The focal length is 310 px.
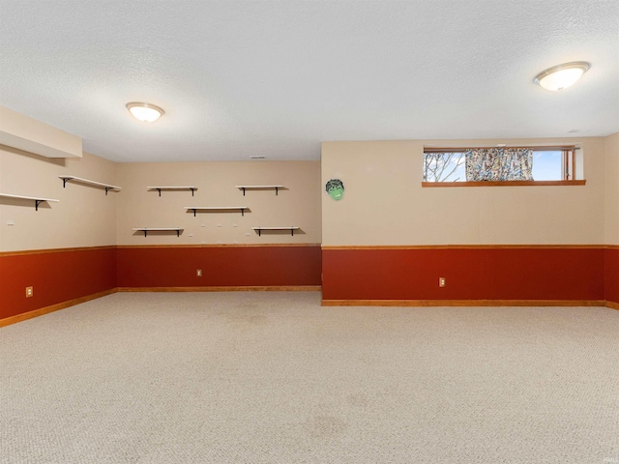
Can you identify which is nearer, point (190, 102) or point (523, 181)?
point (190, 102)

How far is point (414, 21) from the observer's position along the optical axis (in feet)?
6.78

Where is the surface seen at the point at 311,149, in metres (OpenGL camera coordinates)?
(0.04, 1.44, -5.34)

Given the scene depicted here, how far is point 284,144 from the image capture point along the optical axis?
5.02m

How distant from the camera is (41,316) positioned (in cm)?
435

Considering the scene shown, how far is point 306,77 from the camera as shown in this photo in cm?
282

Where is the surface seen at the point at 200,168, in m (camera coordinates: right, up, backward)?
(-2.18, 1.27, -6.18)

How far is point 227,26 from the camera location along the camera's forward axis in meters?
2.10

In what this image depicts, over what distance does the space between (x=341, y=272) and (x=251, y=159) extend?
2.86m

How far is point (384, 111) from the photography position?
366cm

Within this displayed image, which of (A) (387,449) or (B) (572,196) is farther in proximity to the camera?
(B) (572,196)

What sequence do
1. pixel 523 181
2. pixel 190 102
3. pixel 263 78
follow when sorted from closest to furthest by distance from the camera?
pixel 263 78
pixel 190 102
pixel 523 181

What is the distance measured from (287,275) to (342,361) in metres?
3.47

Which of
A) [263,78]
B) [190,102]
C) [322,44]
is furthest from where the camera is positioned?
[190,102]

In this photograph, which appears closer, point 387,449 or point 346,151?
point 387,449

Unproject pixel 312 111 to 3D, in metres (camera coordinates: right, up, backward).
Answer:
(0.04, 1.43, -3.65)

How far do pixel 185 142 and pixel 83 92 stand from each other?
1.82m

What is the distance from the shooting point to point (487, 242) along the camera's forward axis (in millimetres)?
4828

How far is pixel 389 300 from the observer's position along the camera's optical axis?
15.9 feet

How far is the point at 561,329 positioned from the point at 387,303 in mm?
2128

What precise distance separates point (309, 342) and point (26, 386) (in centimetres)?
231

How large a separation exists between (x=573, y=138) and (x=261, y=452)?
5925 millimetres

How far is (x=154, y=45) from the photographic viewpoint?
2291 millimetres
